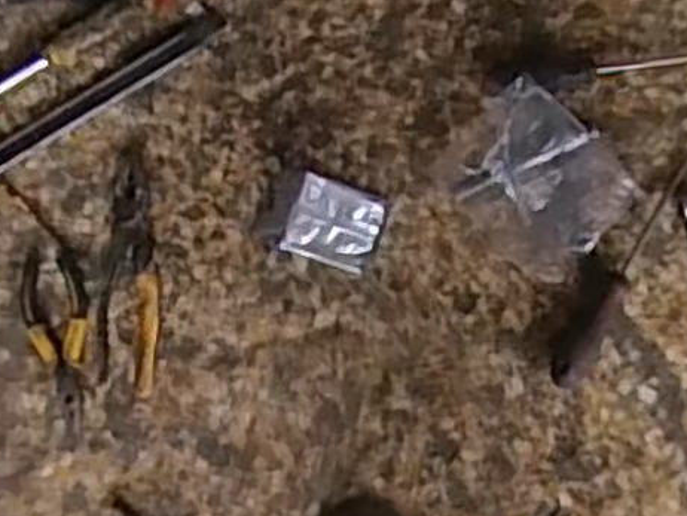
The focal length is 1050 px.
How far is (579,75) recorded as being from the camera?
914 millimetres

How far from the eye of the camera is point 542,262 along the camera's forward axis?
2.967 feet

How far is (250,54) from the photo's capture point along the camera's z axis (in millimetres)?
946

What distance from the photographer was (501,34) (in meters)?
0.936

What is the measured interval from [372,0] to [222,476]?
436mm

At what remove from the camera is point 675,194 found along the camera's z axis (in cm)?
90.5

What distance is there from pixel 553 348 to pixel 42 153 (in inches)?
18.69

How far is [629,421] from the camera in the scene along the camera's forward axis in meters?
0.884

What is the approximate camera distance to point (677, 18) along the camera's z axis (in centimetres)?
93.0

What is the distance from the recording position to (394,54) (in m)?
0.934

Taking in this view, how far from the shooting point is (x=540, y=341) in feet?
2.932

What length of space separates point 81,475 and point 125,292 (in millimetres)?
159

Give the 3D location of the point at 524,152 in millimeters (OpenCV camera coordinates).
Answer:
(156, -91, 903)

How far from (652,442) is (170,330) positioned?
42.2cm

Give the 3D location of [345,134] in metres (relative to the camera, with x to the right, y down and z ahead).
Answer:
(0.003, -0.109, 0.933)

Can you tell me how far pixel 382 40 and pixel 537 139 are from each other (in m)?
0.163

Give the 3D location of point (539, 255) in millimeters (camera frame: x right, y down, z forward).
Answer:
(170, -3, 905)

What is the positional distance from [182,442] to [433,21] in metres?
0.428
